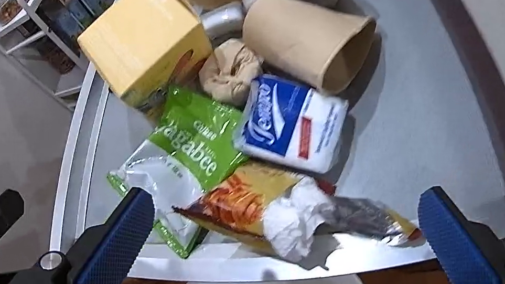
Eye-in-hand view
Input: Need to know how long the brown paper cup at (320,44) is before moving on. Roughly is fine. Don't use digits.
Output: Ten centimetres.
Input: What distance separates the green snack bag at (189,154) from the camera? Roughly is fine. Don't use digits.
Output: Twenty-four centimetres.
